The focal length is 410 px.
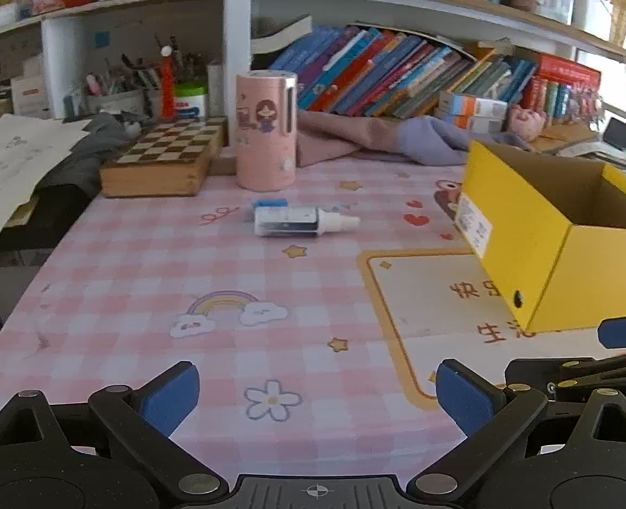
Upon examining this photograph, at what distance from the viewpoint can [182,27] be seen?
84.2 centimetres

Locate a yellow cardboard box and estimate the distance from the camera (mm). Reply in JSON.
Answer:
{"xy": [583, 268], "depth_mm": 301}

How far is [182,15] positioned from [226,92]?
0.353 metres

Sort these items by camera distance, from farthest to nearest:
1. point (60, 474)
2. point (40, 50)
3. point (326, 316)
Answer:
1. point (40, 50)
2. point (326, 316)
3. point (60, 474)

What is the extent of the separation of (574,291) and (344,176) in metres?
0.398

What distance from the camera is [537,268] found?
1.063ft

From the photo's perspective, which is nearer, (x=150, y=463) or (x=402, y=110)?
(x=150, y=463)

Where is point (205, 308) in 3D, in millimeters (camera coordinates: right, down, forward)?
(-98, 48, 355)

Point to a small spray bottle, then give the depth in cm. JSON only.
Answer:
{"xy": [302, 222], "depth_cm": 44.7}

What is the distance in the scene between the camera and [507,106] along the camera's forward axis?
0.807 meters

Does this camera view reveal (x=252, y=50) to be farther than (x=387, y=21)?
No

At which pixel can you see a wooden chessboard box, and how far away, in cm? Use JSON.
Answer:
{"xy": [166, 157], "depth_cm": 54.3}

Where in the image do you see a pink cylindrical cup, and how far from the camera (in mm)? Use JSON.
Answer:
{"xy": [265, 133], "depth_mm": 520}

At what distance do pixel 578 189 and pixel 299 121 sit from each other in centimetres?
46.6

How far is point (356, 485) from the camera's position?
59 millimetres

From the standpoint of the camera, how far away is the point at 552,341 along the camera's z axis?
33.2cm

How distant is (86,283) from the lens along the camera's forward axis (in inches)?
14.71

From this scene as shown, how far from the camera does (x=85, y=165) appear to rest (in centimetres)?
53.7

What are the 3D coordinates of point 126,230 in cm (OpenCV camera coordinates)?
(-23.1, -3.1, 46.5)

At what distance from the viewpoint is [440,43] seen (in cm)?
74.0

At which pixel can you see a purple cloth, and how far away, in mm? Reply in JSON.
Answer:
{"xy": [394, 143], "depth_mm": 682}

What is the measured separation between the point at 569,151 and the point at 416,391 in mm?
682
